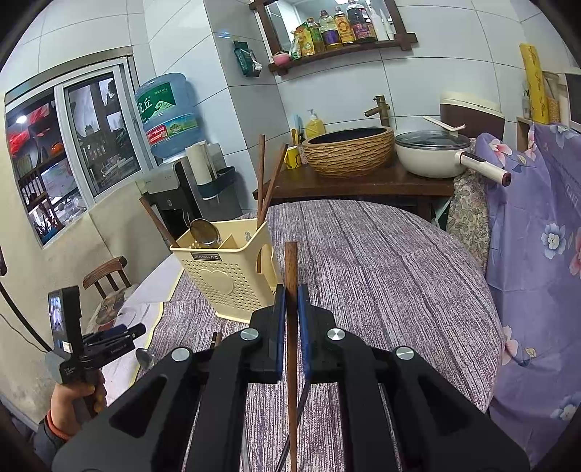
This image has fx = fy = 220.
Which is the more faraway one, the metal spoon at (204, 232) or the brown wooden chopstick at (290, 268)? metal spoon
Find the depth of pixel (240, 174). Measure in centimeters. 101.8
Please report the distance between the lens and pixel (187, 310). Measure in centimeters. 39.3
